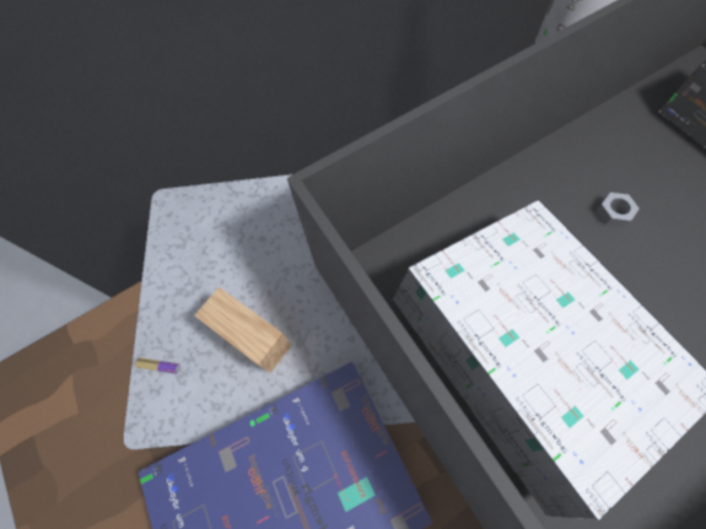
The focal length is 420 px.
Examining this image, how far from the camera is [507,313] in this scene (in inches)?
13.47

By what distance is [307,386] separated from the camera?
39.5cm

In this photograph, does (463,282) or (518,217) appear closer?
(463,282)

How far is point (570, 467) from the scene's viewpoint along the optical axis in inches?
11.44

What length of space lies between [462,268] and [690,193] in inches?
12.52

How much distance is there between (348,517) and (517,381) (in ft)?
0.595

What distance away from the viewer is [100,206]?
70.1 centimetres

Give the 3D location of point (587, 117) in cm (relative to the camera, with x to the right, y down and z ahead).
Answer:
(29.2, -18.3, 52.1)

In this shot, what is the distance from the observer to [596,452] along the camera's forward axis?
298 millimetres

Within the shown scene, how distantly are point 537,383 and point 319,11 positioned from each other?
2.024 feet

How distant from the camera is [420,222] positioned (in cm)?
47.3

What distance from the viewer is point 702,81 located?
0.456 m

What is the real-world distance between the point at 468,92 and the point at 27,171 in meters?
0.607

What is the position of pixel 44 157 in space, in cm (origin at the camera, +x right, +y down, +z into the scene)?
(-43.7, -15.2, 57.7)

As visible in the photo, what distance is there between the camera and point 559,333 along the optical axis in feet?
1.116

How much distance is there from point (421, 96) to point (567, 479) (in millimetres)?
884

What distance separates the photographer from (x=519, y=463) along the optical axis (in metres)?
0.331

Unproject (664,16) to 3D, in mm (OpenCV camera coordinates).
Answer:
(316, -251, 424)

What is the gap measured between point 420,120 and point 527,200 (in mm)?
213
